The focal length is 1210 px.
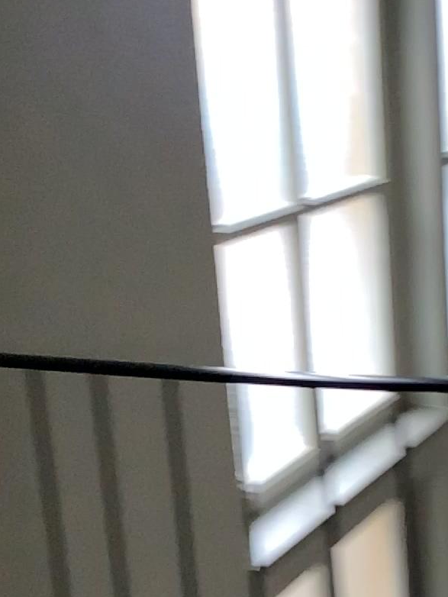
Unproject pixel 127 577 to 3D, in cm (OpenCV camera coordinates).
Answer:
(-22, 65, 285)

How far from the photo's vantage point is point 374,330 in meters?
4.54

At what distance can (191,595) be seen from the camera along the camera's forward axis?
3.06 metres

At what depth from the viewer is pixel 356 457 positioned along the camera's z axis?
4.09 metres

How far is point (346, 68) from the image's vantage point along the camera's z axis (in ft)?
14.0

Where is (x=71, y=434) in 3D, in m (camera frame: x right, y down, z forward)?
(-0.33, 0.30, 2.67)

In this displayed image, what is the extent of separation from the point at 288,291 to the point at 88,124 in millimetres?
1445

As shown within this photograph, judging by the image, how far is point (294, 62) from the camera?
3.90 metres

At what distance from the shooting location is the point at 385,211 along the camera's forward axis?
452cm

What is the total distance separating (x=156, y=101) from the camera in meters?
2.90

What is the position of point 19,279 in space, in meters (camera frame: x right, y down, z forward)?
(-0.41, -0.04, 2.52)

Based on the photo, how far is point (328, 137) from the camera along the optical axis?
13.7 ft

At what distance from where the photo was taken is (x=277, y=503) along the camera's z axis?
382cm
